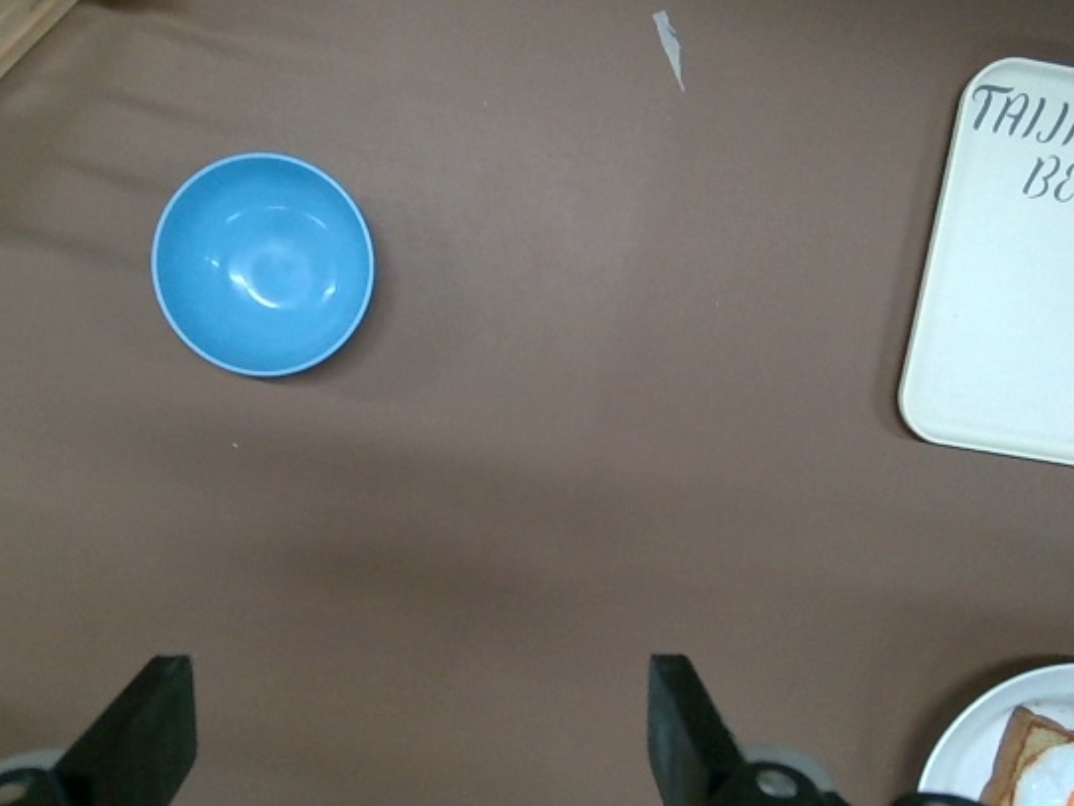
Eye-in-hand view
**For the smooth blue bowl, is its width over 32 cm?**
nope

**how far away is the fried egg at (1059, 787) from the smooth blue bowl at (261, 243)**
66.4 cm

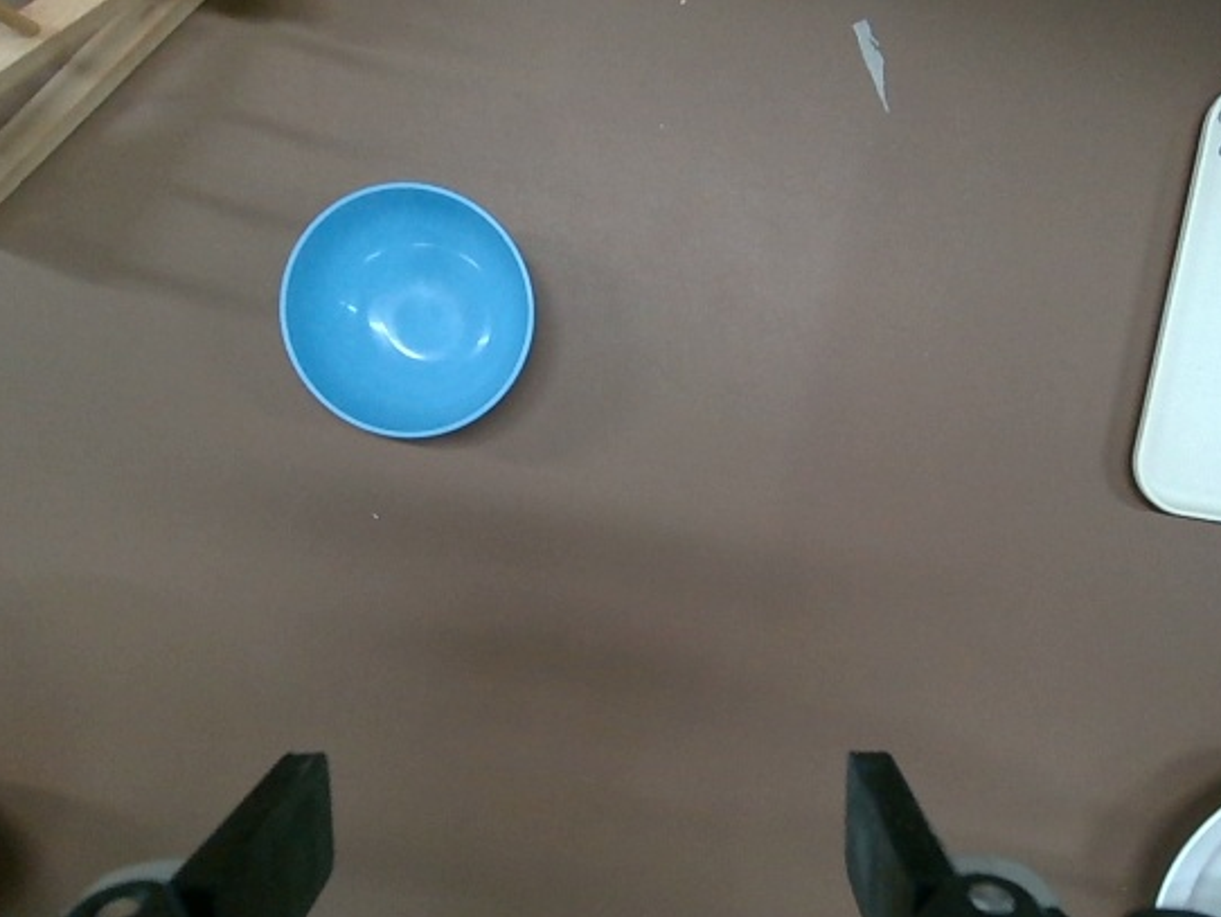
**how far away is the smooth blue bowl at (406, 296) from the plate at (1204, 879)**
61.1 cm

